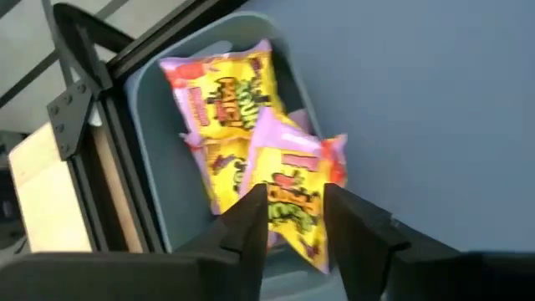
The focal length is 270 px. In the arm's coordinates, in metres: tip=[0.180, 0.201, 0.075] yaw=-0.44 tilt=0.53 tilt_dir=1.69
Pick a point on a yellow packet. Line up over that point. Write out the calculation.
Yellow packet: pixel (292, 196)
Where the gripper would land: (307, 195)
Gap right in the image ≈ -0.009 m
Gap up in the image ≈ -0.001 m
Image right, in the arm's axes = (cos(yaw), sin(yaw)) = (cos(-0.44), sin(-0.44)) = (0.905, -0.426)
Image up, in the arm's axes = (-sin(yaw), cos(yaw)) = (0.426, 0.905)
Move = gap right × image right + gap up × image up = -0.009 × (0.905, -0.426) + (-0.001) × (0.426, 0.905) = (-0.009, 0.003) m
Goal = tip + move = (0.180, 0.201) + (-0.009, 0.003) = (0.171, 0.204) m
Length of the move = √((-0.009)² + 0.003²) = 0.009 m
Lined up before the move (within 0.02 m)? 0.009 < 0.02, so yes
